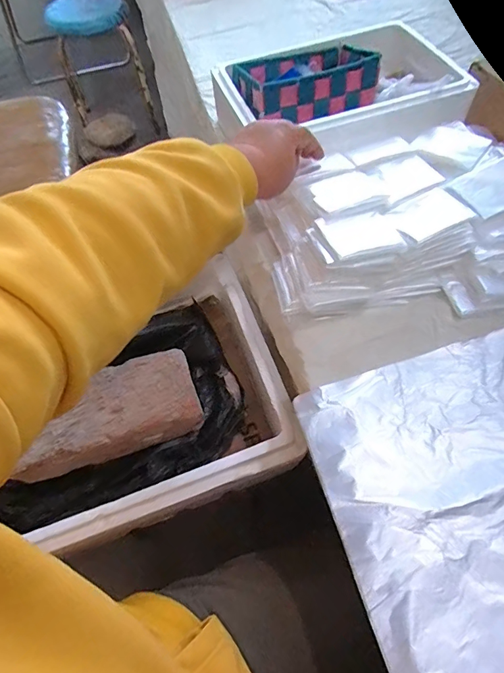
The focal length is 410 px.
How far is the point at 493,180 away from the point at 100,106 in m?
1.763

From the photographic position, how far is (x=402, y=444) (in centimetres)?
40.0

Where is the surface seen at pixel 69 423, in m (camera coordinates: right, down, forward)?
(-0.218, 0.103, 0.489)

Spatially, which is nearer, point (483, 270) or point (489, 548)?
point (489, 548)

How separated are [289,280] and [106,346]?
24.8 cm

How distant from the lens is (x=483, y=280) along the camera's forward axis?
1.523 feet

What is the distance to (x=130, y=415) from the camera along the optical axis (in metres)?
0.492

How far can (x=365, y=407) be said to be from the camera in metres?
0.419

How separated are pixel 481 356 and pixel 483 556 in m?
0.195

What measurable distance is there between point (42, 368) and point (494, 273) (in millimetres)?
466

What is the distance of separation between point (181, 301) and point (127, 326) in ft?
1.193

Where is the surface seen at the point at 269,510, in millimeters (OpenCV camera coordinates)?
(39, 387, 909)

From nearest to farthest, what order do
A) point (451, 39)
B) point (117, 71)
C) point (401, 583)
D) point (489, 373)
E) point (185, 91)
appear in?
1. point (401, 583)
2. point (489, 373)
3. point (451, 39)
4. point (185, 91)
5. point (117, 71)

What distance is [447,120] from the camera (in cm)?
55.1

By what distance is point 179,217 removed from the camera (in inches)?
12.64

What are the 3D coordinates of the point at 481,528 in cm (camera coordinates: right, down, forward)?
(20.1, 16.8, 35.9)

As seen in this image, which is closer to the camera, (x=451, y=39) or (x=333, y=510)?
(x=333, y=510)

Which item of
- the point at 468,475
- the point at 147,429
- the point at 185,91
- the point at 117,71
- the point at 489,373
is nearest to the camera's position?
the point at 468,475

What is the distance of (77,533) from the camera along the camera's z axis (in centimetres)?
44.4

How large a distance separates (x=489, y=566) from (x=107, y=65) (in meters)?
1.980

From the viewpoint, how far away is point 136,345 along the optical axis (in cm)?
57.3

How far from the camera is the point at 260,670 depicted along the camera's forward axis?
1.281ft
